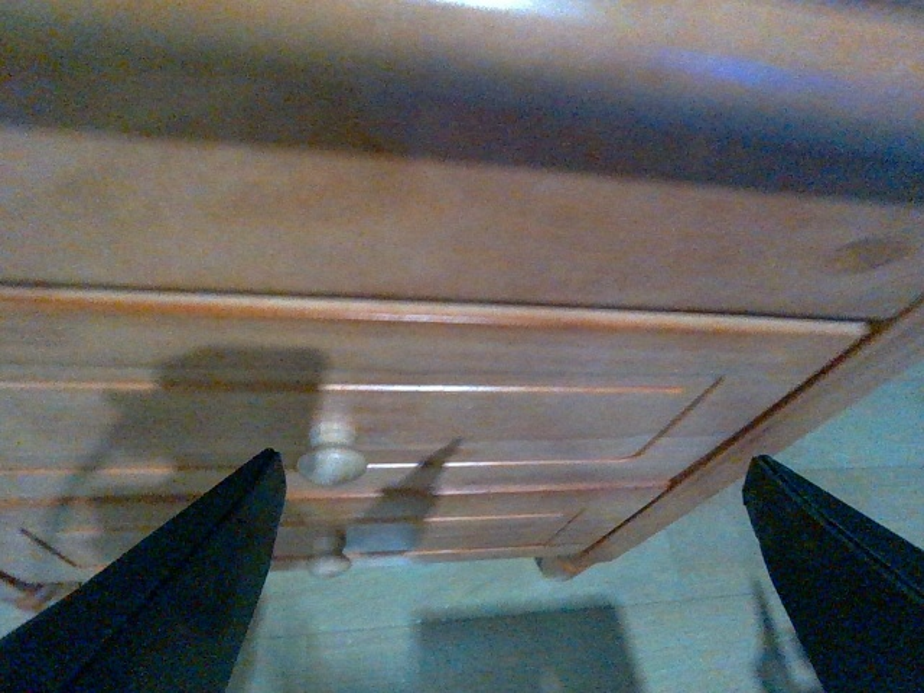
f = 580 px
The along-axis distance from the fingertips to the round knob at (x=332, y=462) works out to 7.9 cm.
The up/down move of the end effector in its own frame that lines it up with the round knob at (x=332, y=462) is 6.5 cm down.
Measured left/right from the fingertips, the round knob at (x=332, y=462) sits 5.4 cm left.
